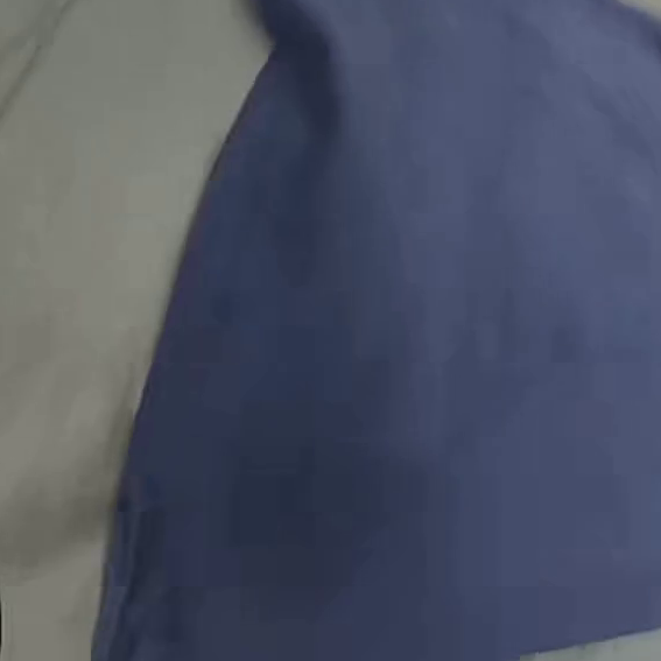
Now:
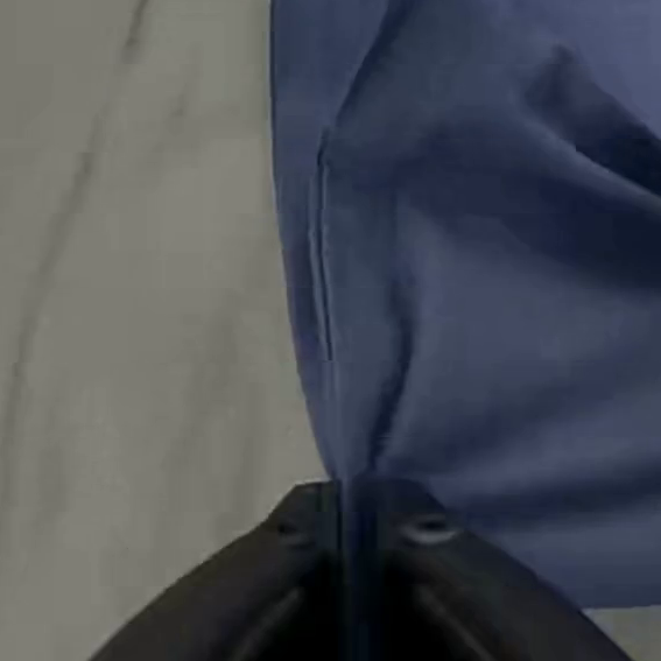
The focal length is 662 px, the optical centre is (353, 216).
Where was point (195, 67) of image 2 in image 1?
[76, 119]
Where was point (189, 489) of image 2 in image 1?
[2, 454]
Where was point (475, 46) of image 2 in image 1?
[303, 155]
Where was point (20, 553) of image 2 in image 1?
out of view
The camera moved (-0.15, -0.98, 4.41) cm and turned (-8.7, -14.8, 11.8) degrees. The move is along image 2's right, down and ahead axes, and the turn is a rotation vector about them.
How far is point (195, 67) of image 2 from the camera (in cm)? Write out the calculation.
Match in image 1: (76, 119)
Lens distortion: too large to triangulate
Estimated depth ≈ 19.2 cm
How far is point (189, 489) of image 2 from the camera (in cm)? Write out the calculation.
Match in image 1: (2, 454)
Lens distortion: too large to triangulate
Estimated depth ≈ 14.4 cm
